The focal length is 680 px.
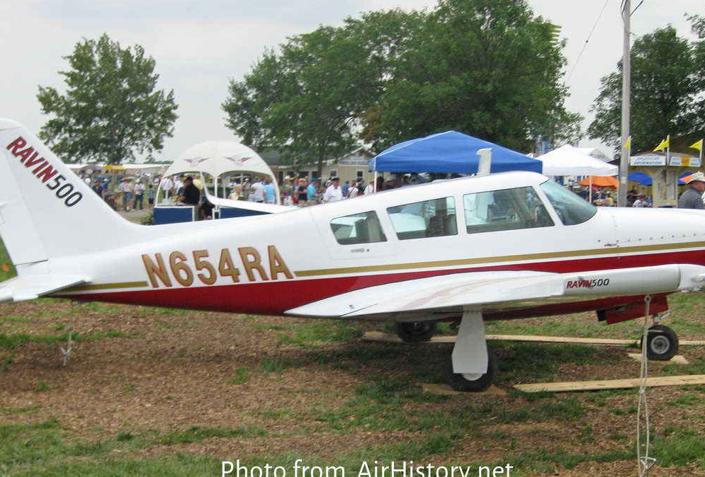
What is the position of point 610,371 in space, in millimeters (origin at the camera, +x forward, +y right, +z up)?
(7399, 2821, -1453)

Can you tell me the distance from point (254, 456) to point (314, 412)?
1163 mm

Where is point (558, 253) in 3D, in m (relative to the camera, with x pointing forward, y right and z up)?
(7.04, 2.13, -0.16)

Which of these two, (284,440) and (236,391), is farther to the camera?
(236,391)

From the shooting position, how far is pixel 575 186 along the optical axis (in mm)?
35134

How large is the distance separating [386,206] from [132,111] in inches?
2209

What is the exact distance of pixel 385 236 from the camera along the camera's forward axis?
7.14 m

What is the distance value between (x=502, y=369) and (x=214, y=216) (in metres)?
9.95

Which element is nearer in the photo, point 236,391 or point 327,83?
point 236,391

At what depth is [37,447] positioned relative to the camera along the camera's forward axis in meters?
5.13

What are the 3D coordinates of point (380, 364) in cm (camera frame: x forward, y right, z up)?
(788, 33, -145)

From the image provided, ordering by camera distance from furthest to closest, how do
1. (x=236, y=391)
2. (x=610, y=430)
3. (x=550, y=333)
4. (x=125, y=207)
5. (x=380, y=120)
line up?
(x=380, y=120), (x=125, y=207), (x=550, y=333), (x=236, y=391), (x=610, y=430)

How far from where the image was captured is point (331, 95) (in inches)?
2337

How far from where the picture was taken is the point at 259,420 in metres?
5.88

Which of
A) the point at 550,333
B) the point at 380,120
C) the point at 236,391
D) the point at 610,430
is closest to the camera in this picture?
the point at 610,430

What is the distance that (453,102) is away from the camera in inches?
1619

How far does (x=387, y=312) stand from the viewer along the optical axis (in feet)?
20.5

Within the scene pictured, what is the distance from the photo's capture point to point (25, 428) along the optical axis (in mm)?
5572

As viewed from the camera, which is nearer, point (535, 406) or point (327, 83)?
point (535, 406)

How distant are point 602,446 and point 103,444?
3809 mm

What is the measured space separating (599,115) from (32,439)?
5142cm

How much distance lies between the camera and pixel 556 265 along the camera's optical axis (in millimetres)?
7034

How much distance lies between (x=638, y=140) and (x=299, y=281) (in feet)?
148
